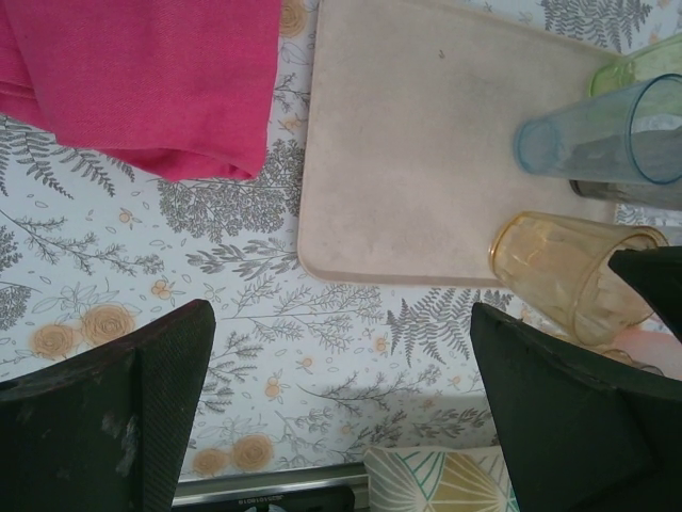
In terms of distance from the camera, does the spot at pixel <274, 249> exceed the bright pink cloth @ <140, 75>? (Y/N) Y.
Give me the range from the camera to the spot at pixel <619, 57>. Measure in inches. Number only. 18.3
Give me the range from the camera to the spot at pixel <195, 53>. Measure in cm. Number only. 29.8
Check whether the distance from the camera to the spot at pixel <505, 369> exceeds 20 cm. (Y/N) N.
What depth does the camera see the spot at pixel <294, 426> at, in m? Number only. 0.417
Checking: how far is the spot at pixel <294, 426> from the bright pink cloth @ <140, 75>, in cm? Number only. 33.6
